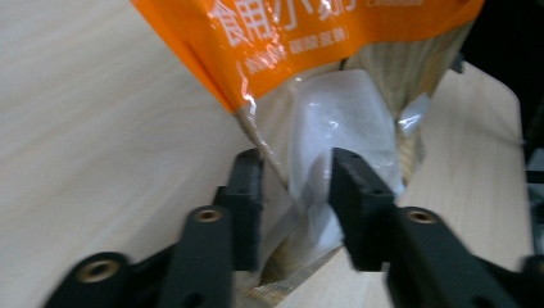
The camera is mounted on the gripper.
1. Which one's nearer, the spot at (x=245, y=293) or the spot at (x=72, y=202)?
Of the two, the spot at (x=245, y=293) and the spot at (x=72, y=202), the one nearest the camera is the spot at (x=245, y=293).
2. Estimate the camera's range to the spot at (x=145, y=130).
Measured from the camera, the spot at (x=145, y=130) is 15.9 centimeters away.
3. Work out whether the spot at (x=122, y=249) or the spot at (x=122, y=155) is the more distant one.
Comparing the spot at (x=122, y=249) with the spot at (x=122, y=155), the object at greater depth is the spot at (x=122, y=155).
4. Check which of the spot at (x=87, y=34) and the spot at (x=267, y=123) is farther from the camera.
Ranking the spot at (x=87, y=34) and the spot at (x=267, y=123) by depth, the farther comes out as the spot at (x=87, y=34).
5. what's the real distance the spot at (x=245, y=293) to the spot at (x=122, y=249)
The spot at (x=122, y=249) lies at a distance from the spot at (x=245, y=293) of about 6.1 centimeters.
